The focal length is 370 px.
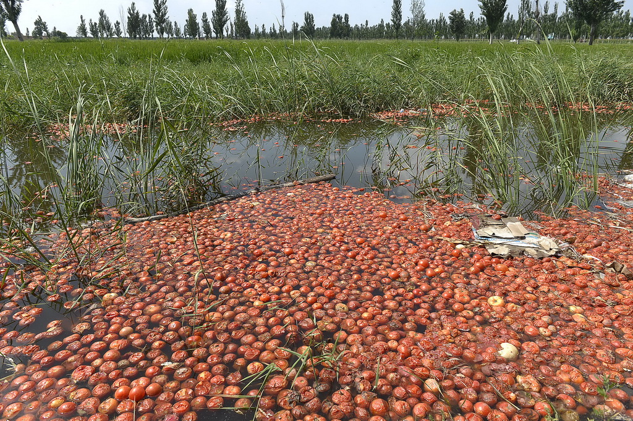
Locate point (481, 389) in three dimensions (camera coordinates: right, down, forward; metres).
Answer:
(0.64, 0.70, 1.45)

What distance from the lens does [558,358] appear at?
5.12 feet

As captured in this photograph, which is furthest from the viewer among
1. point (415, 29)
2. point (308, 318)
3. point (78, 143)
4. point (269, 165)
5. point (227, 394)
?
point (415, 29)

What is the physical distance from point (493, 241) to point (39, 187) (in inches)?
157

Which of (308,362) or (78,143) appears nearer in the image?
(308,362)

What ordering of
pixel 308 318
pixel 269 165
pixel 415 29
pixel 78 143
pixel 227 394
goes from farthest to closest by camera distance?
pixel 415 29
pixel 269 165
pixel 78 143
pixel 308 318
pixel 227 394

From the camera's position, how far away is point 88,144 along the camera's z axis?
8.06 feet

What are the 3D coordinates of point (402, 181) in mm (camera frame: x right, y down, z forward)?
(869, -290, 3752)

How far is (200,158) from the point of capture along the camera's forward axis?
3248 mm

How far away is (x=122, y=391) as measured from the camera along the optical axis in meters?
1.44

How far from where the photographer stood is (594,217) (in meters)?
2.84

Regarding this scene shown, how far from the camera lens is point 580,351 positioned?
1599mm

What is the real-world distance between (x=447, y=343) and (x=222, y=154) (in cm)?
357

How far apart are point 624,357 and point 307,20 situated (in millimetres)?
50934

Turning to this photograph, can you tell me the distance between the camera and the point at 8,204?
2764mm

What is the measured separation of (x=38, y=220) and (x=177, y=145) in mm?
1189

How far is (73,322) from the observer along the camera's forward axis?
73.0 inches

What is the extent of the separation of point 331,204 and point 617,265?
6.50 feet

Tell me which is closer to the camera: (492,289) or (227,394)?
(227,394)

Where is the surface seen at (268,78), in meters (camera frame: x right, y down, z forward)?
(-0.78, -2.14, 6.04)

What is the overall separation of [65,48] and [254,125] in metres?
10.8

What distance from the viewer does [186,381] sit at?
4.96 ft
